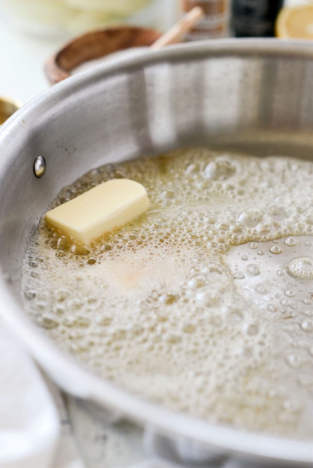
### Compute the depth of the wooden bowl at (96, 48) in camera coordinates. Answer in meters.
0.549 m or so.

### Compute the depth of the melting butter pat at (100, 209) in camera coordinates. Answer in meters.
0.424 m or so.

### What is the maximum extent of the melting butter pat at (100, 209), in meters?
Around 0.053 m long.

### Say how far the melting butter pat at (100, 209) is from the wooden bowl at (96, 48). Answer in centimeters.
About 17.1 cm apart.

